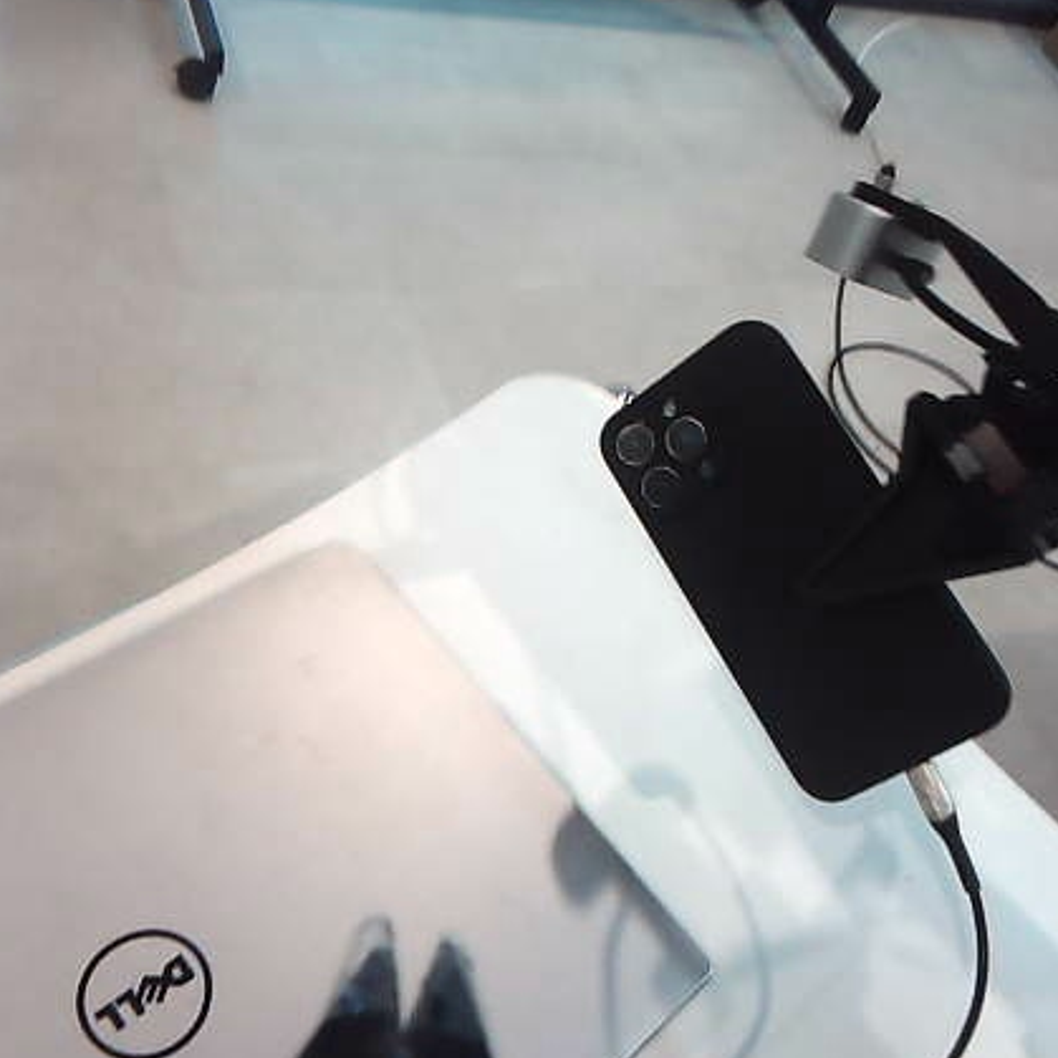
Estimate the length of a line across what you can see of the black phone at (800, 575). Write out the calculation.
Actual size ≈ 15.8 cm
Opposite edges: (668, 373), (923, 762)
Apparent size = √((923 - 668)² + (762 - 373)²) = 465 px
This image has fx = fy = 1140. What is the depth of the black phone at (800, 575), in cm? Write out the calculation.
Distance from the camera = focal length · actual size / apparent size = 1140 · 15.8 / 465 = 38.7 cm
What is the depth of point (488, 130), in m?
1.948
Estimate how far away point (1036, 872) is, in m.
0.501
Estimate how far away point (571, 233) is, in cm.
183.2
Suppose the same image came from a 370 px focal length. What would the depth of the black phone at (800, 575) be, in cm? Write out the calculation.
Distance from the camera = focal length · actual size / apparent size = 370 · 15.8 / 465 = 12.6 cm
